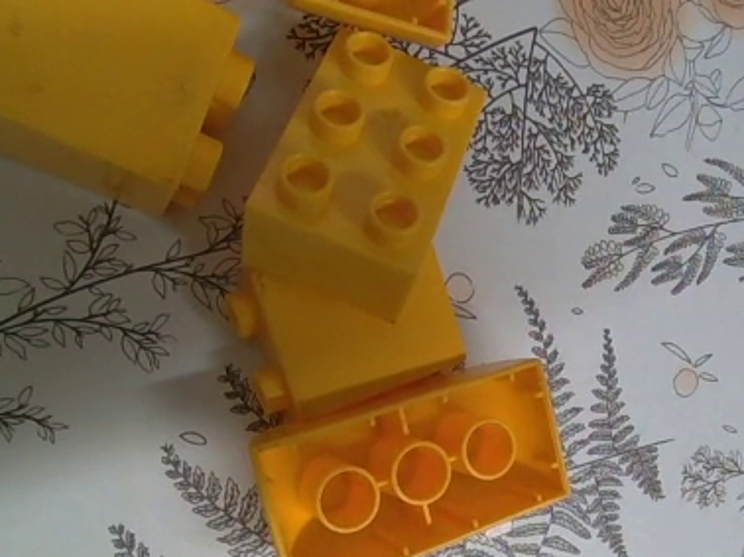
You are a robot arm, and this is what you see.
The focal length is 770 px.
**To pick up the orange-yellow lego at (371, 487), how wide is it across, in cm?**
3.3

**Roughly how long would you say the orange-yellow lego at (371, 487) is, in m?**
0.063

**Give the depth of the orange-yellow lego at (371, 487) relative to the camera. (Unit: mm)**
151

